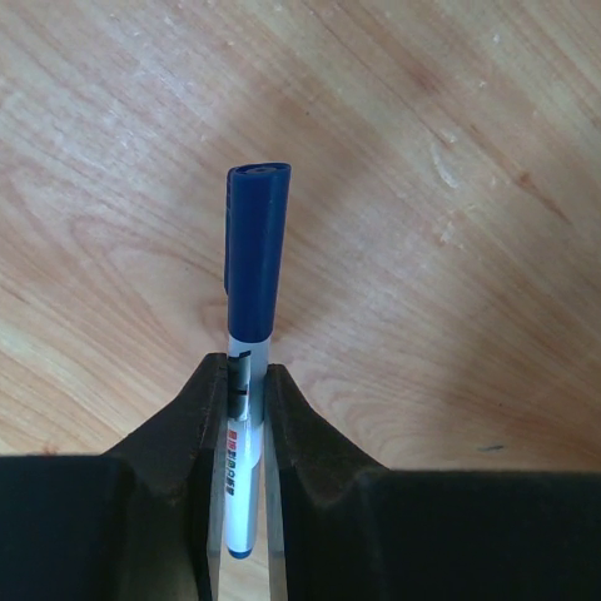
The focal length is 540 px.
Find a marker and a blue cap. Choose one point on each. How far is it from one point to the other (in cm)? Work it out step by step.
Marker: pixel (256, 215), depth ≈ 10.9 cm
Blue cap: pixel (259, 182), depth ≈ 10.6 cm
Offset in the image plane ≈ 0.6 cm
Depth offset = 10.9 - 10.6 = 0.3 cm
Total distance = √(offset in the image plane² + depth offset²) = √(0.6² + 0.3²) = 0.7 cm
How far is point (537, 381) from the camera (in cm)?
16.5
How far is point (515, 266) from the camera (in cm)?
14.9
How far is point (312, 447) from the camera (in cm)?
8.6
